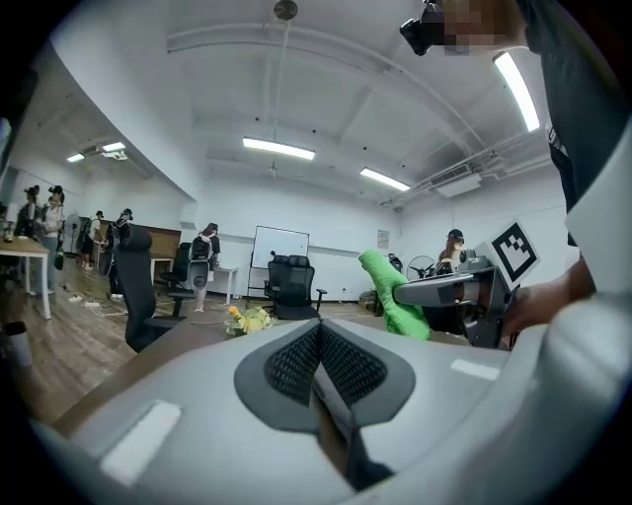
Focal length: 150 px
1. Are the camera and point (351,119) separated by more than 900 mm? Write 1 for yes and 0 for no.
1
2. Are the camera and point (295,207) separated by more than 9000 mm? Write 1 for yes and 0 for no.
0
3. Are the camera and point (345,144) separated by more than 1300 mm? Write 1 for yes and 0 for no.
1
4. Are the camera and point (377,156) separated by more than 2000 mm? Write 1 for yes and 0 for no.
1
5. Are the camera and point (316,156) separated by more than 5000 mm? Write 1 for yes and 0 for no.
0
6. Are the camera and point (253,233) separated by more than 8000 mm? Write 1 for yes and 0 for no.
0
